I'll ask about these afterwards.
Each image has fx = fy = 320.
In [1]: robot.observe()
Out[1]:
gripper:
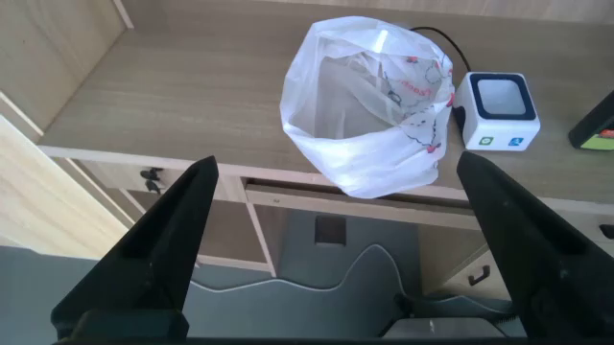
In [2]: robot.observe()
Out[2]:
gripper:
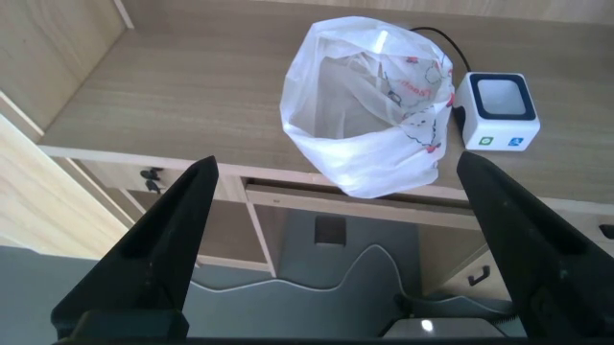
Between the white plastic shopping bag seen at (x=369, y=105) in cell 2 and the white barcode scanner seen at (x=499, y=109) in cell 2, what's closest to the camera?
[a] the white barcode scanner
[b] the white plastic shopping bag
a

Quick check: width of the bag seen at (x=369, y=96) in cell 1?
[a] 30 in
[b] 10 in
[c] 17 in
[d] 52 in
b

